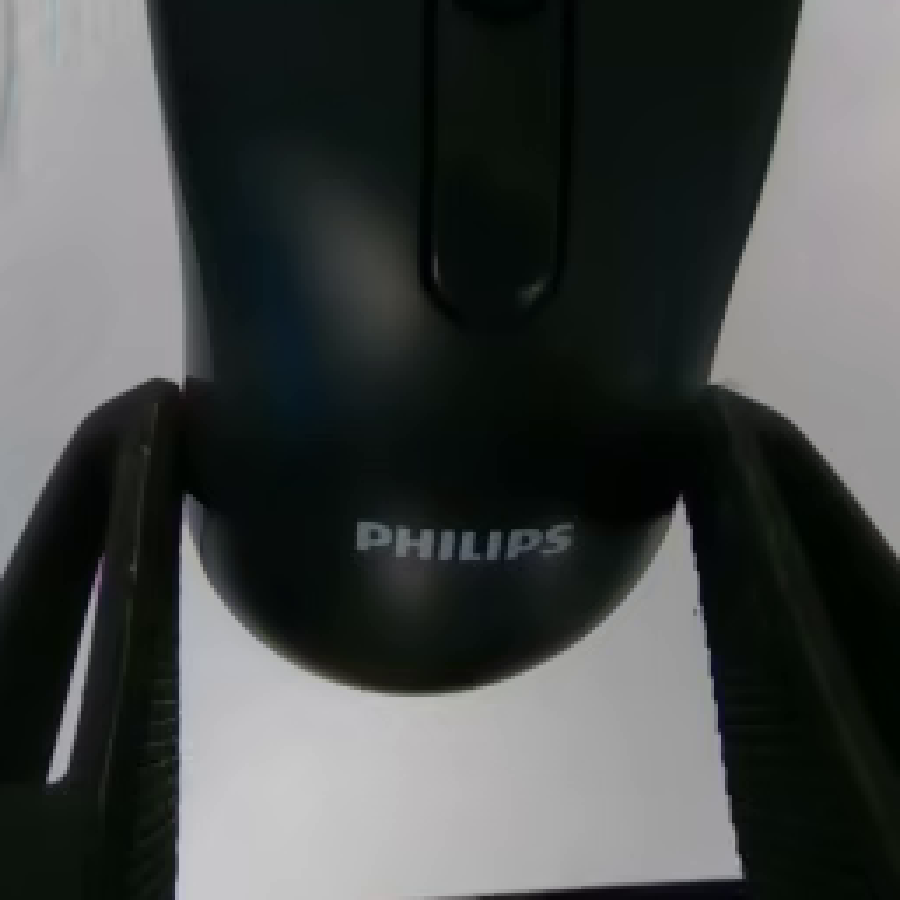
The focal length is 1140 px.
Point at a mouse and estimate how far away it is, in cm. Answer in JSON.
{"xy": [474, 22], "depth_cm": 8.7}
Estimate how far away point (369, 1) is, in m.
0.09
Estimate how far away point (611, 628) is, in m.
0.25
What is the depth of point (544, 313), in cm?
9.7
